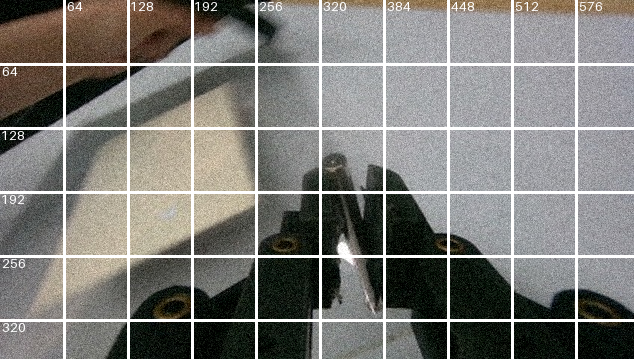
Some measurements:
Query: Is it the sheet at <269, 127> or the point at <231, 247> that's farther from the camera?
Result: the sheet at <269, 127>
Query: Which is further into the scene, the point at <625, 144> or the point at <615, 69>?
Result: the point at <615, 69>
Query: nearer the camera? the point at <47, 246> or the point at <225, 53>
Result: the point at <47, 246>
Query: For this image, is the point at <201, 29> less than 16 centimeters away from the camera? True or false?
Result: false
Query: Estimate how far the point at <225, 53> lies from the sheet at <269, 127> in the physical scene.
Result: 22.8 centimeters
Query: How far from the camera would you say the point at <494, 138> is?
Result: 21.8 centimeters
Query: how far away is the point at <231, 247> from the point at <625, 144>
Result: 24.8 centimeters
